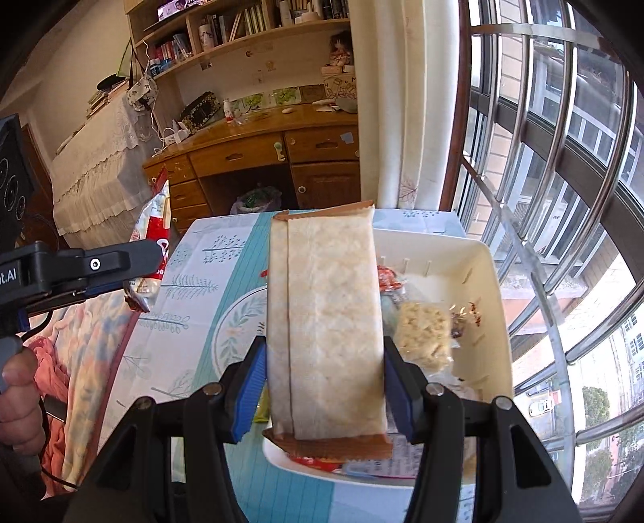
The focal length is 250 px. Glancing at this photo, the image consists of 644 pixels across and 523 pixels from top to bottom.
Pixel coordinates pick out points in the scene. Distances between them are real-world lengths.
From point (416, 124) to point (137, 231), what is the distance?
41.8cm

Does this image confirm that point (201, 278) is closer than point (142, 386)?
No

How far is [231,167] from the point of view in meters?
1.002

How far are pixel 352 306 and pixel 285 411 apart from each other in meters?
0.059

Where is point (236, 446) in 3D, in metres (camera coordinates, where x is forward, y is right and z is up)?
(0.256, -0.116, -0.225)

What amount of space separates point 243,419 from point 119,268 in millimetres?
88

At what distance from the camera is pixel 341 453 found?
0.093 metres

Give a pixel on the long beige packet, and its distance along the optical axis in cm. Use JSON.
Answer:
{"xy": [326, 322], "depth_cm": 10.9}

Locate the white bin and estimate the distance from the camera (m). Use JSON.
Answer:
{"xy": [479, 258], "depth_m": 0.319}

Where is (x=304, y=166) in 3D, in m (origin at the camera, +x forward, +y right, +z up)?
(0.974, -0.077, 0.474)

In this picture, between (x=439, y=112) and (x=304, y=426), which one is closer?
(x=304, y=426)

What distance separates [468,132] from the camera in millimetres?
496

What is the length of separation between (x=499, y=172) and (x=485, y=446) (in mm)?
668

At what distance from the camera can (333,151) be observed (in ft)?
2.975

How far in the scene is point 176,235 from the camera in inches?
56.53

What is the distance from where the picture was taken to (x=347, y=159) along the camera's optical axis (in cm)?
92.9

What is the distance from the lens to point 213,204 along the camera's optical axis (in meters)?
1.225

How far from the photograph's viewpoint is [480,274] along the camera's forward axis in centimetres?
31.5

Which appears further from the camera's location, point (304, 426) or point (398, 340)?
point (398, 340)
